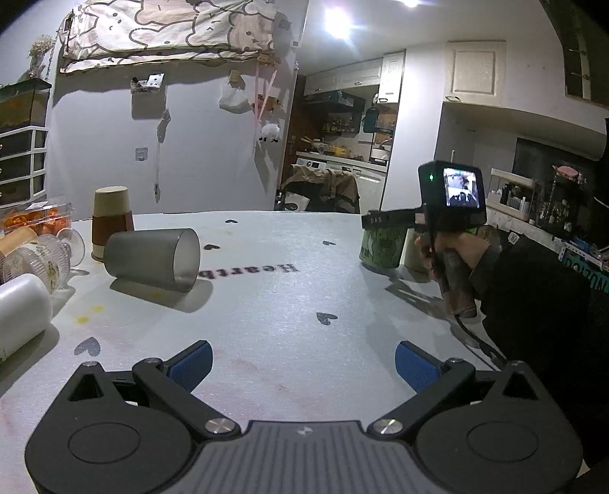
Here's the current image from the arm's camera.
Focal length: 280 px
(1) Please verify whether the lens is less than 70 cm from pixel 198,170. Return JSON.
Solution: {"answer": false}
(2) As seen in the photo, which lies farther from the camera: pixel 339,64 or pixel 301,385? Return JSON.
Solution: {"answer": "pixel 339,64"}
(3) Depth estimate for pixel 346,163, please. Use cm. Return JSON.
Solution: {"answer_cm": 251}
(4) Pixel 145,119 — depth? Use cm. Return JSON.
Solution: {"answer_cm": 91}
